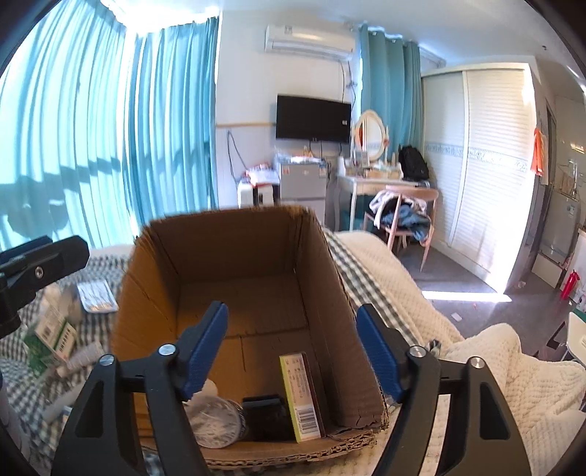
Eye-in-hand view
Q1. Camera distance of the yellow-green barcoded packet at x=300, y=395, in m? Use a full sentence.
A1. The yellow-green barcoded packet at x=300, y=395 is at a depth of 0.20 m.

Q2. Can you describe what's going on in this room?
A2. Two black gripper fingers are reaching toward an open cardboard box on a bed, with a few items inside it and more scattered to its left. Behind the bed are turquoise curtains, a wall-mounted air conditioner, a dark screen and a desk with a mirror. A chair with clothes on it stands near a white sliding wardrobe on the right.

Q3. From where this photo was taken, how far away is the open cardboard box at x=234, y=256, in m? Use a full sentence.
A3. The distance from the camera to the open cardboard box at x=234, y=256 comes out to 0.33 m.

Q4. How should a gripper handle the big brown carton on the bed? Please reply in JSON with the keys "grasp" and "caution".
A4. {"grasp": "Pinch one of the upright side walls near the rim", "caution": "Keep it upright and squeeze gently, since the walls can bend and there are loose things inside"}

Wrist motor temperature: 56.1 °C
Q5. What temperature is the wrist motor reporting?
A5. The wrist motor is reporting 56.1 °C.

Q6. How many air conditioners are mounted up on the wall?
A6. There is one air conditioner on the wall.

